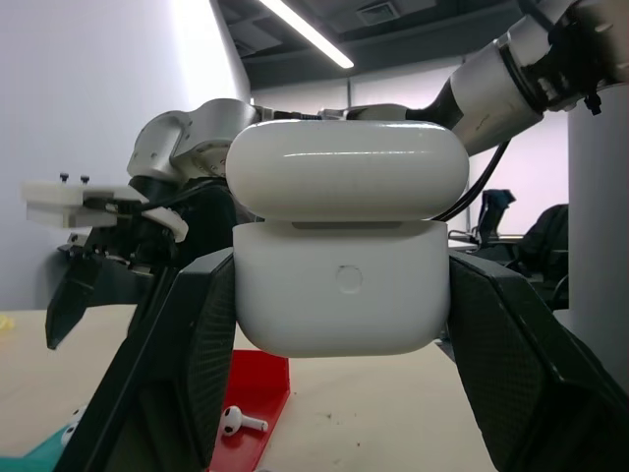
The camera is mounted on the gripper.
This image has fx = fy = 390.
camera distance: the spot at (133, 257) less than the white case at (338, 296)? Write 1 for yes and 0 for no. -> 0
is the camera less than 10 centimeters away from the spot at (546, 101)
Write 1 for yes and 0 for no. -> 0
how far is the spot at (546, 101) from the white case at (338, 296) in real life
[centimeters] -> about 27.6 centimeters
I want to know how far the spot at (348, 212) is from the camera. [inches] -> about 3.2 inches
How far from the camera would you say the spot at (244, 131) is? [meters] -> about 0.085 meters
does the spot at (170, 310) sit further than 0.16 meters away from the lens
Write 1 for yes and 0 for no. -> 0
